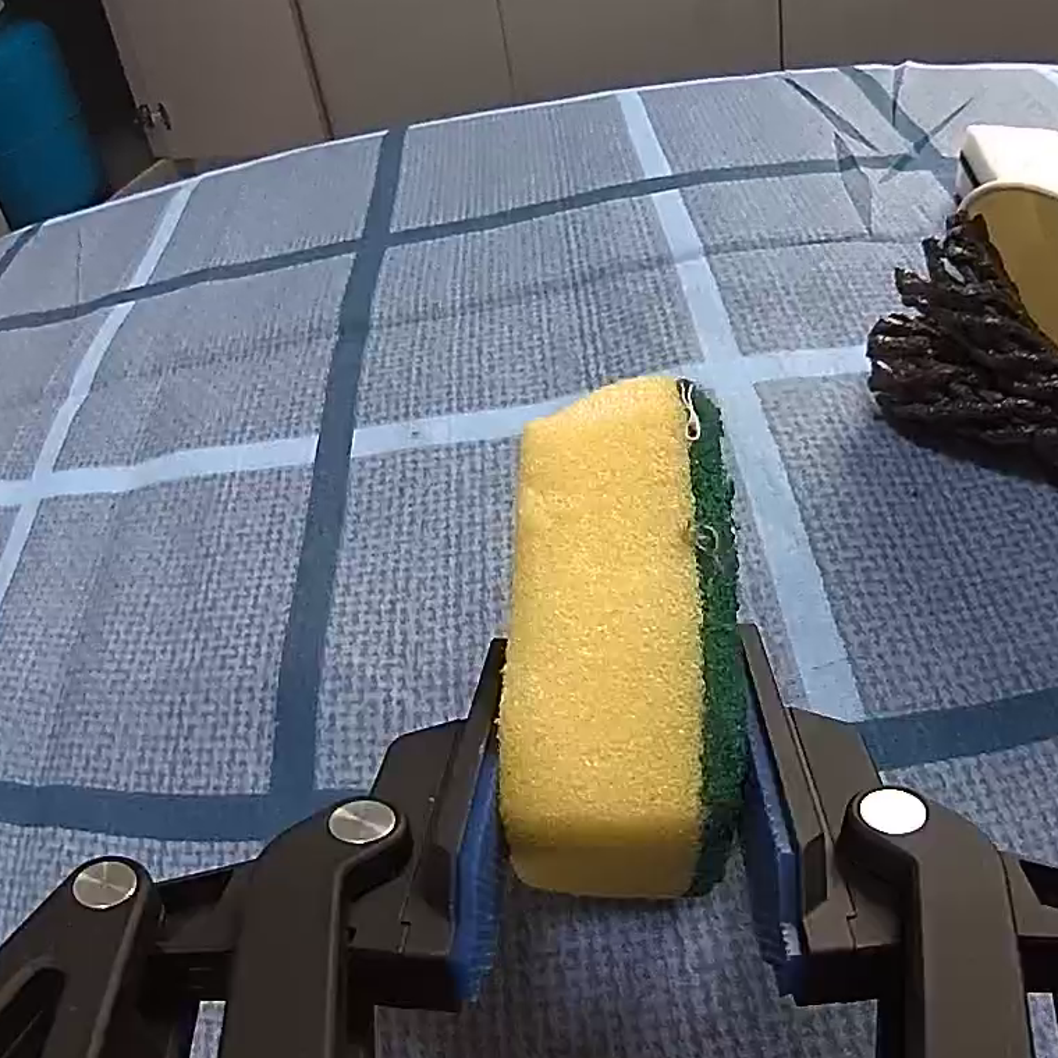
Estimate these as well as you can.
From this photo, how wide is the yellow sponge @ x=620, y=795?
3 cm wide.
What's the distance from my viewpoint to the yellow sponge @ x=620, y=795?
The camera is 9 cm from the yellow sponge @ x=620, y=795.
